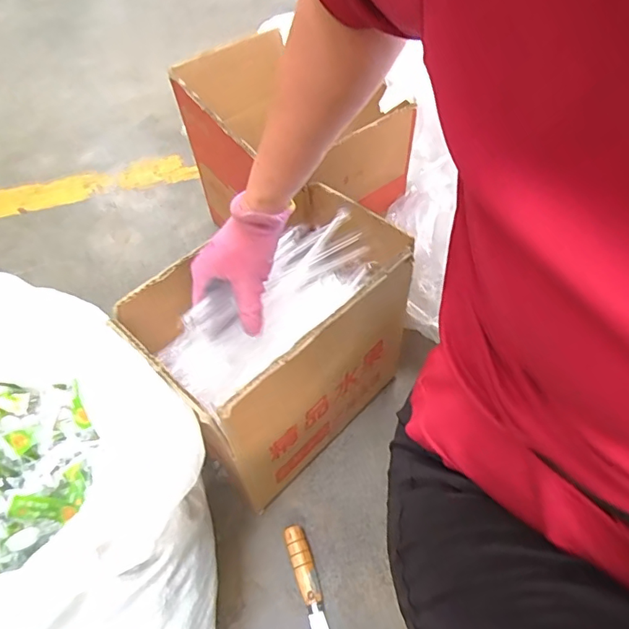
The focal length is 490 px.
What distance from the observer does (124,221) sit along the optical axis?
3.138 ft

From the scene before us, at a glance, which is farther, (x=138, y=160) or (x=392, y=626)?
(x=138, y=160)

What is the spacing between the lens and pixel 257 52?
0.810 meters

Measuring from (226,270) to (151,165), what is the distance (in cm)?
72.2

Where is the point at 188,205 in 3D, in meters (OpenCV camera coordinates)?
(-0.255, -0.222, 0.995)

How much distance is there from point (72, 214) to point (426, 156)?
69.2 centimetres

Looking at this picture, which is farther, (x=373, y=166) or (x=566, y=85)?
(x=373, y=166)

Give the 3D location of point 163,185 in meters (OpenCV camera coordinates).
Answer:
(-0.313, -0.268, 1.018)

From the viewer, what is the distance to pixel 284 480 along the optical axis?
0.611 metres

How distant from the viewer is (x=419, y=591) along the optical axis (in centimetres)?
29.3

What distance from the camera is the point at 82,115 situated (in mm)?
1217

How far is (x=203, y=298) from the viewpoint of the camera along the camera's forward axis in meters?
0.476

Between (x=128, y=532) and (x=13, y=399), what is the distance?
0.227 metres

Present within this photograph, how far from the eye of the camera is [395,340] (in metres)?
0.652

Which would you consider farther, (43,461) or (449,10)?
(43,461)

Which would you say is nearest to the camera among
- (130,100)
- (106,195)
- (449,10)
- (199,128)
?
(449,10)

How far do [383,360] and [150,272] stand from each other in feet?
1.682

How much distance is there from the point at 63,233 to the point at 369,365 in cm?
68.2

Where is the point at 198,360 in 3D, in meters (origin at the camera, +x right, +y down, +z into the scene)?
(-0.122, 0.048, 0.517)

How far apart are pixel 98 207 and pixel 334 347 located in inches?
27.86

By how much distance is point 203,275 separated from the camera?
46.9 cm

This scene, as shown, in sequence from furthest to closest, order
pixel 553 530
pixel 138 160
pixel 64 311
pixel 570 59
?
pixel 138 160
pixel 64 311
pixel 553 530
pixel 570 59

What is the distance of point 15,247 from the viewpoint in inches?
36.87
